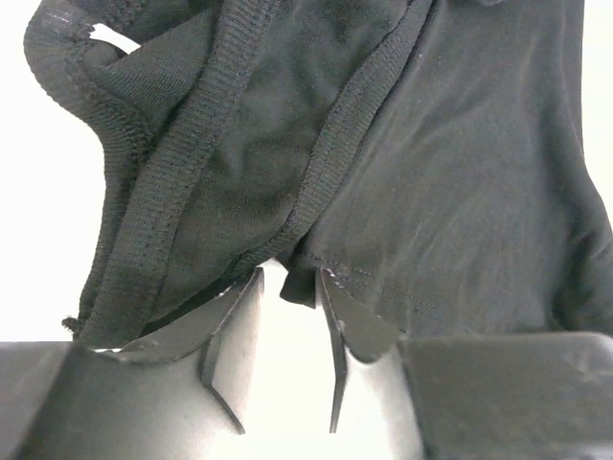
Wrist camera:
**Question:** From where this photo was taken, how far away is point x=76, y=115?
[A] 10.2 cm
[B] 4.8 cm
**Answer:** A

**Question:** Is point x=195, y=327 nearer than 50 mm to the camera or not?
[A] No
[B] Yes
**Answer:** A

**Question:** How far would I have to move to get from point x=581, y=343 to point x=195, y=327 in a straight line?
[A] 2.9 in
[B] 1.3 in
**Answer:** A

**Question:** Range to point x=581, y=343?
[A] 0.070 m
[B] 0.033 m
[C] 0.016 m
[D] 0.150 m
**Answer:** B

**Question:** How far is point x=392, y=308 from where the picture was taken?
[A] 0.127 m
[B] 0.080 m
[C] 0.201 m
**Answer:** C

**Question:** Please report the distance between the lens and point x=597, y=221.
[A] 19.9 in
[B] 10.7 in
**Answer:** B

